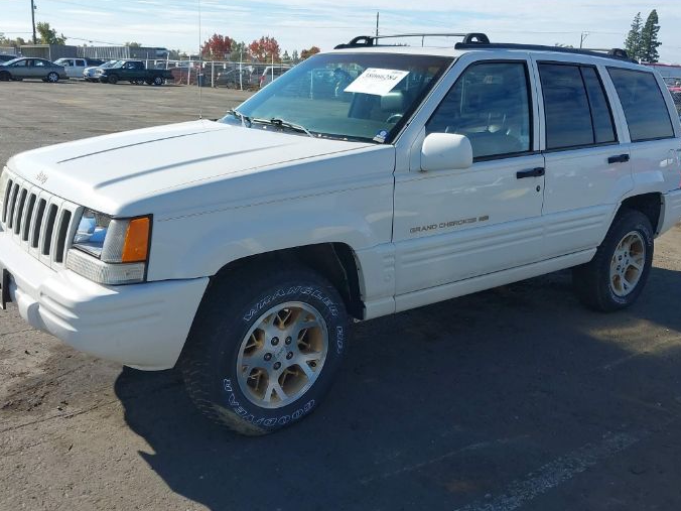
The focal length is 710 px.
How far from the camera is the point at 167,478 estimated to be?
10.7 feet

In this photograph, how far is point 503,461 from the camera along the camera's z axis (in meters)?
3.48

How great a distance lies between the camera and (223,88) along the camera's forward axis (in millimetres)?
44212

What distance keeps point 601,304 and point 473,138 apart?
2.11m

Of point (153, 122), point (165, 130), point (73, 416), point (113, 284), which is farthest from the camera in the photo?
point (153, 122)

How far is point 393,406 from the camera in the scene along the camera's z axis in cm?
399

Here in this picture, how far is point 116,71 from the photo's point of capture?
42953 millimetres

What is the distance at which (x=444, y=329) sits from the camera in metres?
5.19

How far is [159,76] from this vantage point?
146 feet

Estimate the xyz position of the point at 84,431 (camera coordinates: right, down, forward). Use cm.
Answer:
(-128, 88, 363)

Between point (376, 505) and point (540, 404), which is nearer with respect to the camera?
point (376, 505)

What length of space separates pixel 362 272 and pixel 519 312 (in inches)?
88.4

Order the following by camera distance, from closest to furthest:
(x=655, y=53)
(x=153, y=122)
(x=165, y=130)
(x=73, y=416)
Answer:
(x=73, y=416)
(x=165, y=130)
(x=153, y=122)
(x=655, y=53)

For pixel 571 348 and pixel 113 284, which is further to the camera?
pixel 571 348

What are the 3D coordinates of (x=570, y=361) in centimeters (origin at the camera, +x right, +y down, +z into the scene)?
(155, 71, 471)

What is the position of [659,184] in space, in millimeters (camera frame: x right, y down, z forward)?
(2575, -569, 5580)

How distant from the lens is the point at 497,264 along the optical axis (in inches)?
177

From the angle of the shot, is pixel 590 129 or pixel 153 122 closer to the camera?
pixel 590 129

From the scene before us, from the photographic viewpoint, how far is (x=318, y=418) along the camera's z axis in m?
3.83

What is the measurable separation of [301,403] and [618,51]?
13.4 feet

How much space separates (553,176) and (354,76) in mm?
1495

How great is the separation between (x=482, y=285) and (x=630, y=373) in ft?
3.77

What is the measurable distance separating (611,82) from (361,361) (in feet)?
9.42
